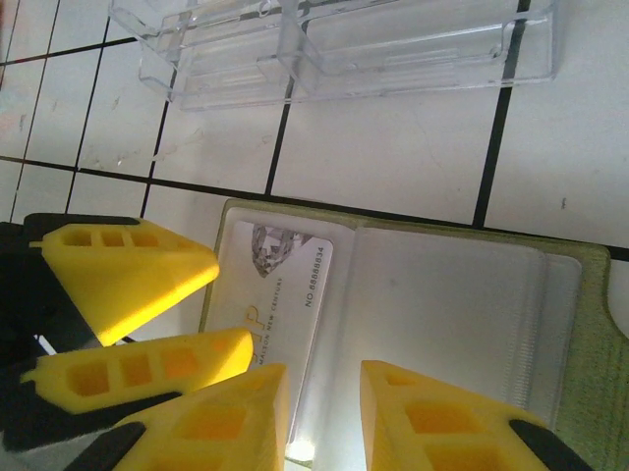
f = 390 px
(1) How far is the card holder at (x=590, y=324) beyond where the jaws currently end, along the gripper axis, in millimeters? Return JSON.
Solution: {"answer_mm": 25}
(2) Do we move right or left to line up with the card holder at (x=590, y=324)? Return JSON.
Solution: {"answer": "right"}
